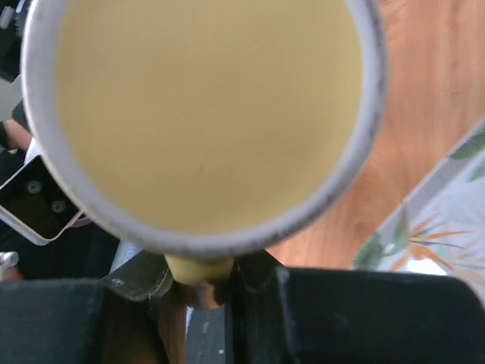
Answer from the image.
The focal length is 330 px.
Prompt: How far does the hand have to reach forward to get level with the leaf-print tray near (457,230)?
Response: Close to 7 cm.

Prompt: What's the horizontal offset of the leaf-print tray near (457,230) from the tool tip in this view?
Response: 23 cm to the right, more or less.

